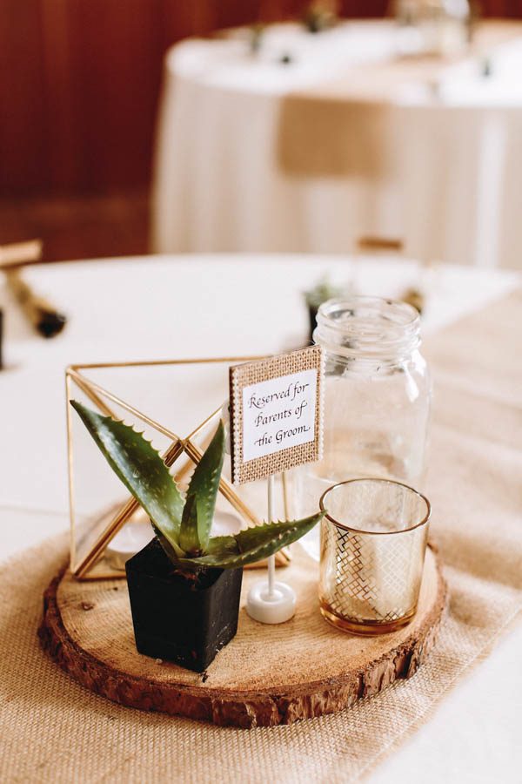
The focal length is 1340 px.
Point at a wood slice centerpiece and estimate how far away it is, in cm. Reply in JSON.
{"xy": [244, 665], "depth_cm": 86.8}
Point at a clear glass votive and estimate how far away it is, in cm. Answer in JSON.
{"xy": [371, 555], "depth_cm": 87.1}
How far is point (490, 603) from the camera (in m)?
0.96
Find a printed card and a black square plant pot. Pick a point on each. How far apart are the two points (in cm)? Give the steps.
Printed card: pixel (277, 414), depth: about 86.1 cm
Black square plant pot: pixel (182, 608), depth: about 84.3 cm
Gap across the image: about 13.6 cm
Depth gap = 86.1 - 84.3 = 1.8 cm
Distance = sqrt(gap across the image^2 + depth gap^2) = sqrt(13.6^2 + 1.8^2) = 13.7 cm
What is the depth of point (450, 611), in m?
0.96
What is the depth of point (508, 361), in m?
1.40
